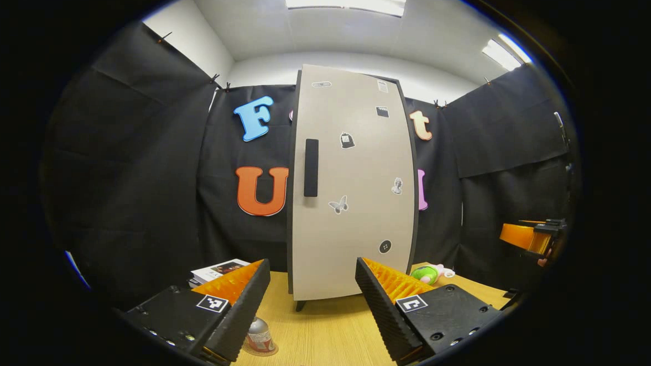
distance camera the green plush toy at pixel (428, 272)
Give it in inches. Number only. 19.9
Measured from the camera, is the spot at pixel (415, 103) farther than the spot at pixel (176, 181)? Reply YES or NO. YES.
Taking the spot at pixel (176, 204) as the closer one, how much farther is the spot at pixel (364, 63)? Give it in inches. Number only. 22.8
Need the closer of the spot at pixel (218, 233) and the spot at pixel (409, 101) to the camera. spot at pixel (218, 233)
